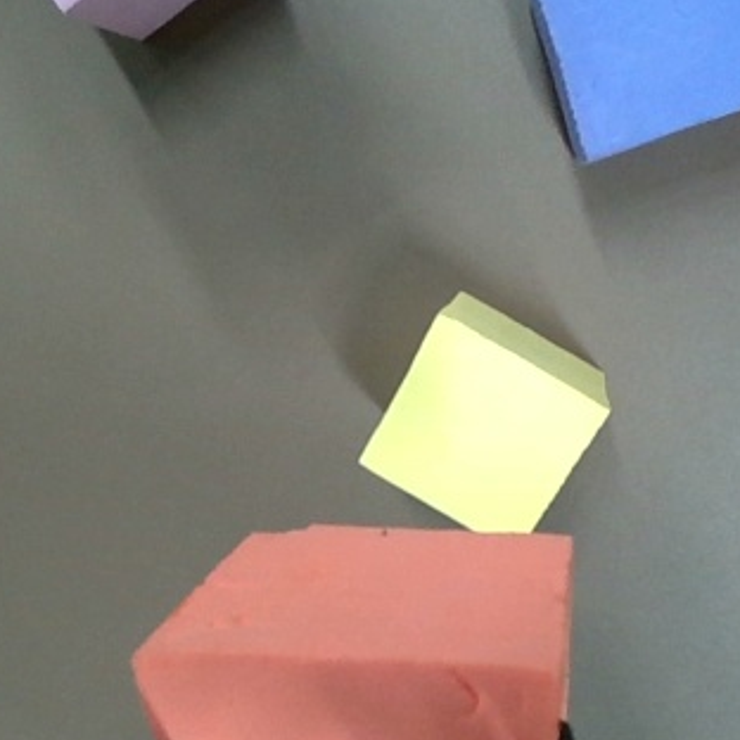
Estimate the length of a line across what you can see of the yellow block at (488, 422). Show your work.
Physical size: about 6.2 cm
Opposite edges: (405, 374), (569, 469)
Size in the image = sqrt((569 - 405)^2 + (469 - 374)^2) = 190 px
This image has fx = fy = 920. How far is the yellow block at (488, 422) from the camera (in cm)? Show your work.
Distance from the camera = focal length * physical size / size in the image = 920 * 6.2 / 190 = 30.0 cm
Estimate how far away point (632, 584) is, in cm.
37.6
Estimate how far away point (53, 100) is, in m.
0.35
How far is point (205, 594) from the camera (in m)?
0.15
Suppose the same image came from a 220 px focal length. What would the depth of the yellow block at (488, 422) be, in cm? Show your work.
Distance from the camera = focal length * physical size / size in the image = 220 * 6.2 / 190 = 7.2 cm
